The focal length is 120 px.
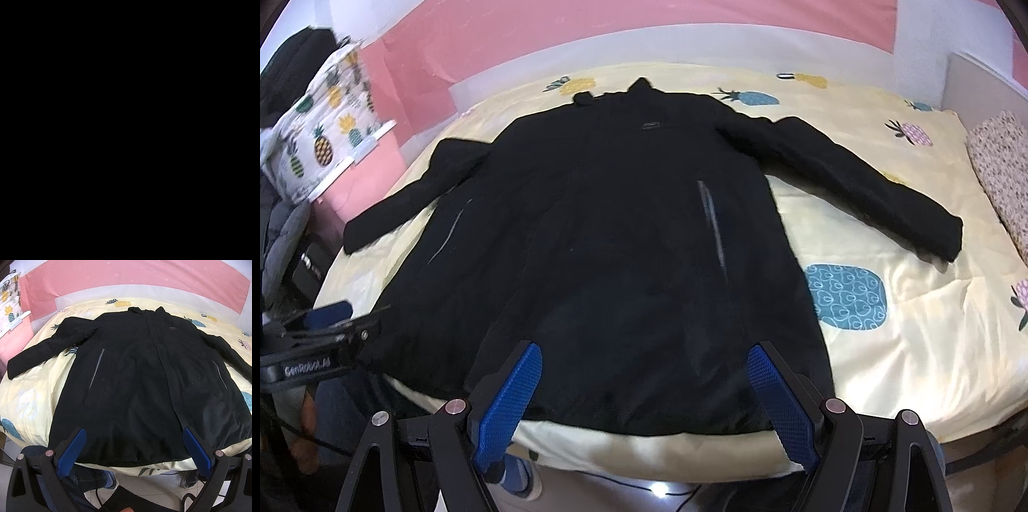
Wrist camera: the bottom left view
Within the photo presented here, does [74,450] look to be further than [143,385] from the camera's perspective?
No

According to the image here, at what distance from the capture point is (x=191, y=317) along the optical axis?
0.554 m

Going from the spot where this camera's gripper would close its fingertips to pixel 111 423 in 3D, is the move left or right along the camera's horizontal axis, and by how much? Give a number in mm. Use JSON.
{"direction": "left", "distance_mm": 35}

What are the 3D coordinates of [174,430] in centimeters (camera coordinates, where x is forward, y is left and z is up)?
(18.7, -8.4, -7.7)

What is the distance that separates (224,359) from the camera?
1.139 feet

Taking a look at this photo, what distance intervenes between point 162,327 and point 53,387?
41.7 centimetres

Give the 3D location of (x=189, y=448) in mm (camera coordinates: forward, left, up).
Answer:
(86, -57, -56)

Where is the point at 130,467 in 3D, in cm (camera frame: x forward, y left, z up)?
(16.6, -0.5, -13.5)

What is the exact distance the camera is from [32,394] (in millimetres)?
264

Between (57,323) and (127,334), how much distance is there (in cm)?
52.7

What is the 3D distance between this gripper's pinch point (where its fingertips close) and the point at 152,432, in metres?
0.080

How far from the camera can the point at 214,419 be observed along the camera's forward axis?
18.6cm

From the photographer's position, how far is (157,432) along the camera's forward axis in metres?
0.188

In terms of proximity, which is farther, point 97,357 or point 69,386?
point 97,357

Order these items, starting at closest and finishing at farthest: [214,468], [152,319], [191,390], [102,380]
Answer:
1. [214,468]
2. [191,390]
3. [102,380]
4. [152,319]

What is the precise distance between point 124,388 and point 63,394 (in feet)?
0.460

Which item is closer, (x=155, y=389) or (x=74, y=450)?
(x=74, y=450)

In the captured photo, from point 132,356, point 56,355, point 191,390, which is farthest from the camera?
point 56,355

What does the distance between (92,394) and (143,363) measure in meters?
0.145

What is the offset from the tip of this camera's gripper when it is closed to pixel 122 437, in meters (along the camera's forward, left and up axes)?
(0.059, 0.014, -0.044)

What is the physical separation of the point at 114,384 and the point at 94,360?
9.7 centimetres

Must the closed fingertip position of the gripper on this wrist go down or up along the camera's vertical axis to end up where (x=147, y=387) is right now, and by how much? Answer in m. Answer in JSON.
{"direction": "up", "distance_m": 0.039}

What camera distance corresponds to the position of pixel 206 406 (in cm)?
20.1

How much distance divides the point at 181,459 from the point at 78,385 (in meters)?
0.260

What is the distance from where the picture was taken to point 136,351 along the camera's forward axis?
0.318 metres

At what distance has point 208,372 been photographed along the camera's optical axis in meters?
0.264

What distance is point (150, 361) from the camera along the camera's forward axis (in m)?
0.294
